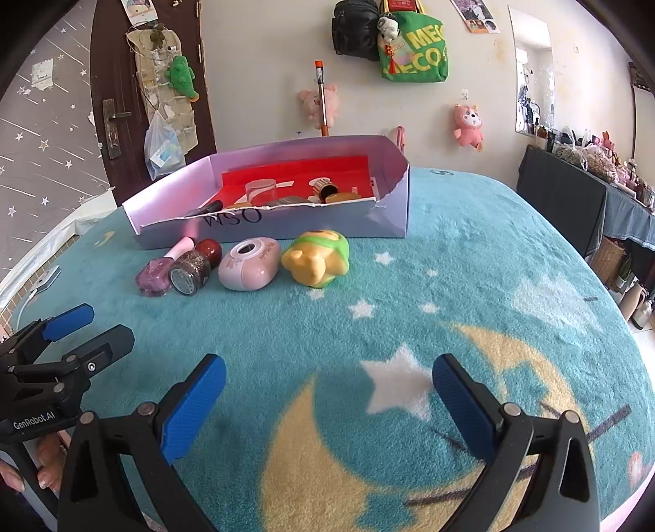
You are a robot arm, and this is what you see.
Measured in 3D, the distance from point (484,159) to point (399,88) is 0.592 m.
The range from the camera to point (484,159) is 1.060 m.
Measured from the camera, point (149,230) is 0.219 m away.
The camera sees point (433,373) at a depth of 0.105 m.
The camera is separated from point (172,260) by 0.192 m.
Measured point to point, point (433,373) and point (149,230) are 0.288 m apart.
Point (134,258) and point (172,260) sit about 0.116 m from each other.
